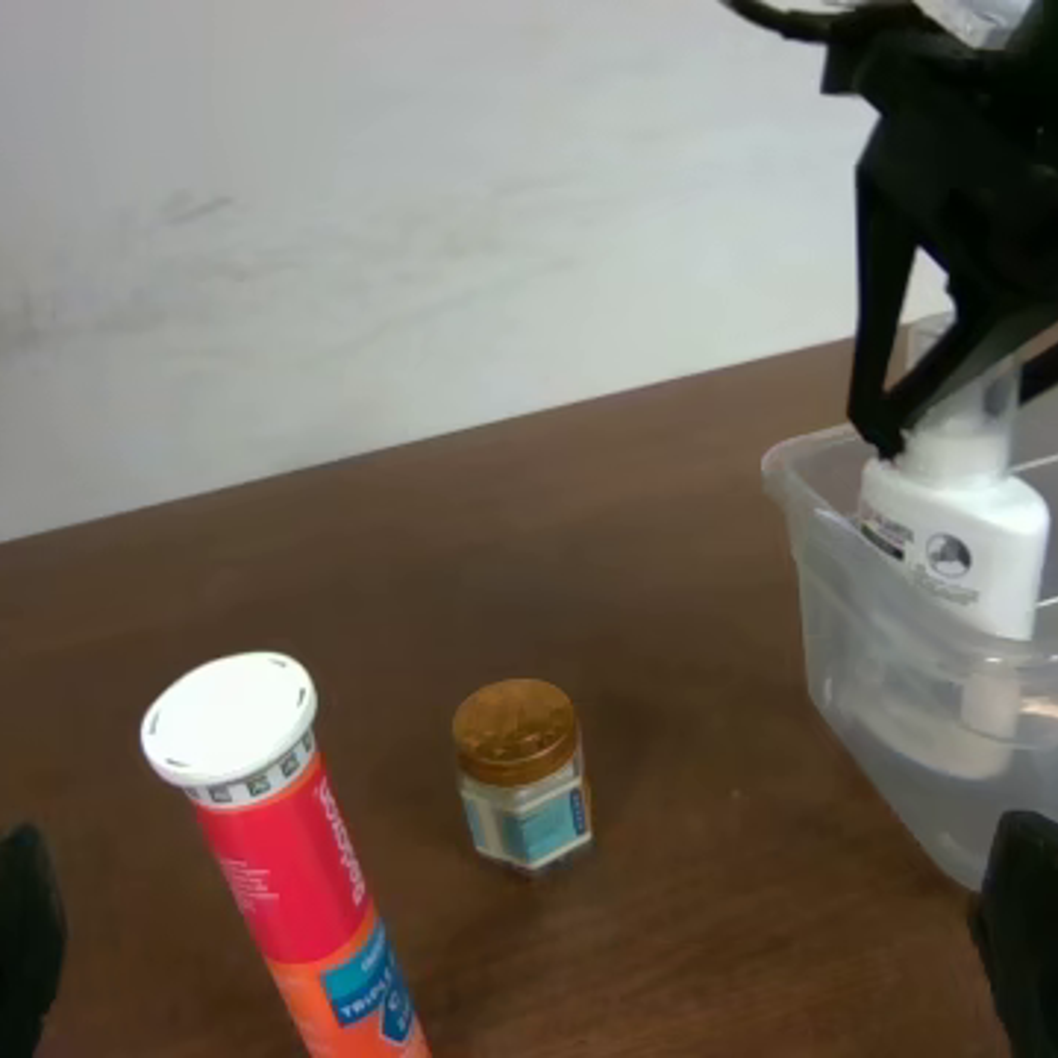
- To tow the white cap located at (236, 709) over to the white bottle located at (953, 515), which way should the robot drag it, right or left?
Options: right | left
- right
- A point further along the ray from the white bottle located at (953, 515) past the white cap located at (236, 709) lies on which side of the white cap located at (236, 709), right or left?
Options: left | right
- left
